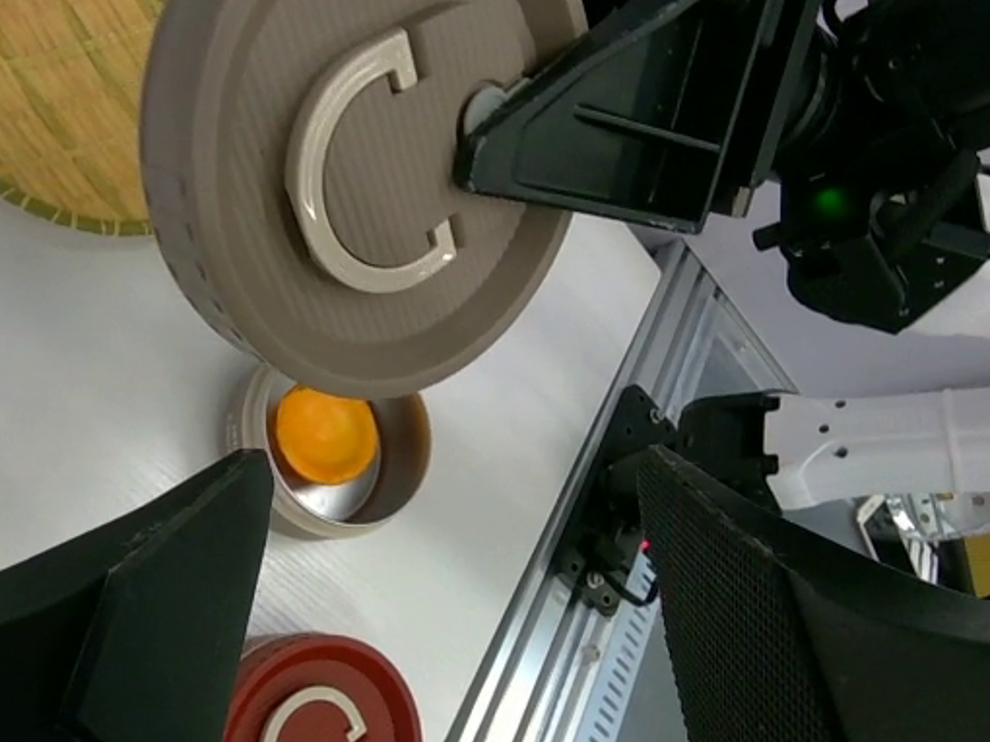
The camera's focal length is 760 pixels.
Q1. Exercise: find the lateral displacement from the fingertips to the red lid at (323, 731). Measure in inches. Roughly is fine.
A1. 2in to the left

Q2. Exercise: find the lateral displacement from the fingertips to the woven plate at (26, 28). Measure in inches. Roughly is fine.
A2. 9in to the left

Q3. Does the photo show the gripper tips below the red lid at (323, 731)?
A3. no

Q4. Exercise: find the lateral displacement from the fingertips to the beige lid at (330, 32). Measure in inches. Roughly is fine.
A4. 1in to the left

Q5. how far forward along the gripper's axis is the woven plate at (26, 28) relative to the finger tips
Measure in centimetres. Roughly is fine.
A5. approx. 32cm

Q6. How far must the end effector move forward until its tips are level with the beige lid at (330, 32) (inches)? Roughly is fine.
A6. approx. 3in

